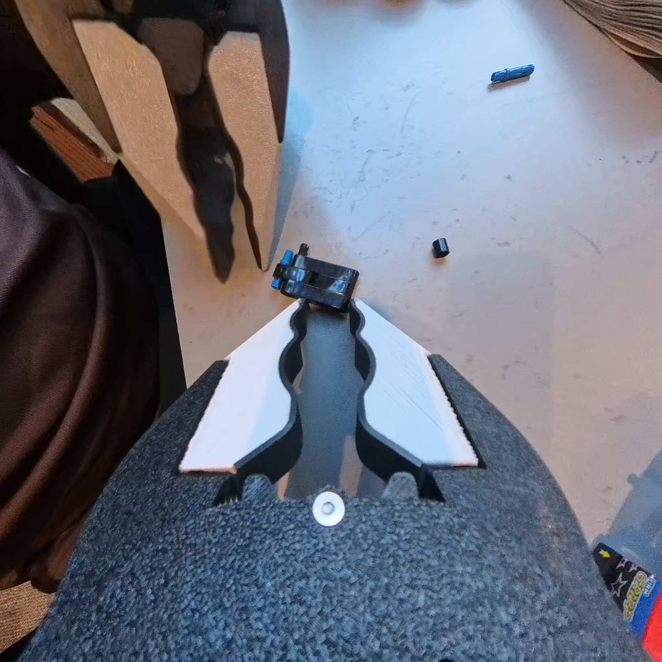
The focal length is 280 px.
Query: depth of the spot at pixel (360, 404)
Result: about 7.9 cm
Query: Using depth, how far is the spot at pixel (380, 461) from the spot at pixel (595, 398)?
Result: about 12.3 cm
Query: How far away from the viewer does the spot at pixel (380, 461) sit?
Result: about 7.2 cm
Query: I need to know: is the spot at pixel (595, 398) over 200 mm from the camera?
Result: no
